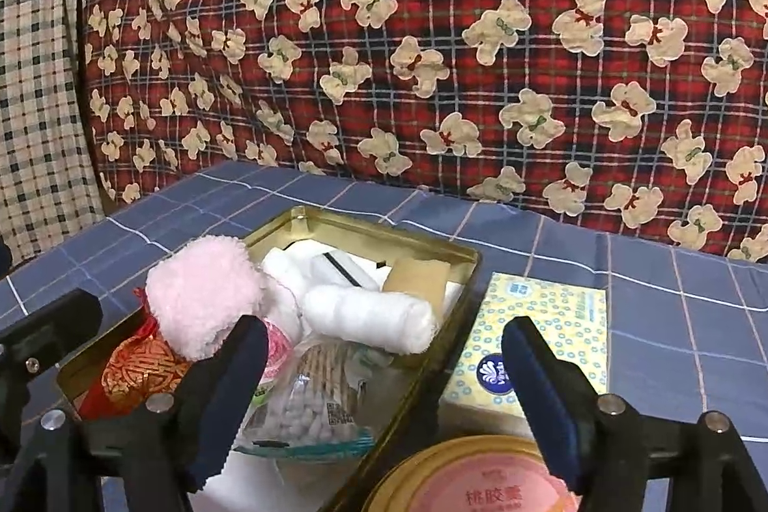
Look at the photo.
> Tell me the distance from the viewpoint to the white gauze roll @ (x=387, y=321).
21.1 centimeters.
> Tell me the distance from the viewpoint to the pink fluffy puff.
21.4 centimeters.
> Tell me the distance from the viewpoint to the yellow tissue pack.
19.2 centimeters.
> Tell me the distance from the viewpoint to the gold tin @ (x=376, y=241).
37.7 centimeters.
> Tell me how wide the white gauze roll @ (x=387, y=321) is.
3.0 centimeters.
> Please determine how far apart the pink fluffy puff @ (x=199, y=292) and the white gauze roll @ (x=387, y=321) are.
11.0 centimeters.
